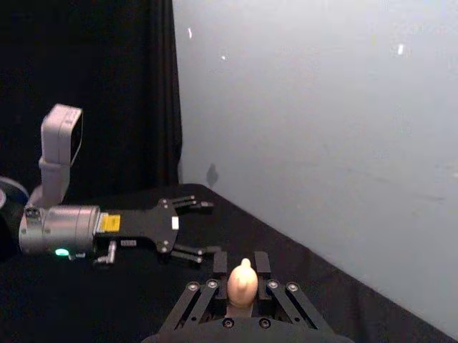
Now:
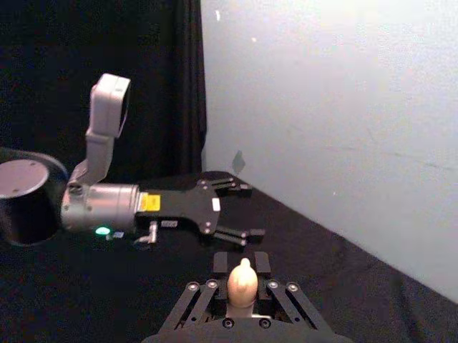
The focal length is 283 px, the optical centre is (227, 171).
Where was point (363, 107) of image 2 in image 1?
[320, 125]
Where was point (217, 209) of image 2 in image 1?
[176, 227]
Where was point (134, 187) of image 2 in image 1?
[94, 208]
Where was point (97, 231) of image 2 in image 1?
[57, 252]
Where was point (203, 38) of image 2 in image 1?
[177, 54]
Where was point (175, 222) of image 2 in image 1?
[134, 241]
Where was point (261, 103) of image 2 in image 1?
[231, 119]
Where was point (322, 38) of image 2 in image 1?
[282, 59]
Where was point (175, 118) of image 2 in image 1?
[151, 132]
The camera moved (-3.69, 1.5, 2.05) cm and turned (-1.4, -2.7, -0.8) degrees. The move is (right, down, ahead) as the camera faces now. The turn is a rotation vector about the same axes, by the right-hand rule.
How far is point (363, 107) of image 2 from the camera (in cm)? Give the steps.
Match in image 1: (320, 125)
Lens distortion: small
Corrected for the turn = (320, 125) rotated by (1.4, 2.7, 0.8) degrees = (336, 118)
Disparity in x = 336 - 363 = -27 px
Pixels from centre = 336 - 227 = 109 px
Depth = (focal length * move right - pixels from centre * move ahead) / disparity = (283 * (-3.69) - 109 * 2.05) / (-27) = (-1044.27 - 223.45) / (-27) = -1267.72 / (-27) = 47.0 cm
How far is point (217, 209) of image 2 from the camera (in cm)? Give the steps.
Match in image 1: (176, 227)
Lens distortion: small
Corrected for the turn = (176, 227) rotated by (1.4, 2.7, 0.8) degrees = (189, 219)
Disparity in x = 189 - 217 = -28 px
Pixels from centre = 189 - 227 = -38 px
Depth = (focal length * move right - pixels from centre * move ahead) / disparity = (283 * (-3.69) - (-38) * 2.05) / (-28) = (-1044.27 - (-77.9)) / (-28) = -966.37 / (-28) = 34.5 cm
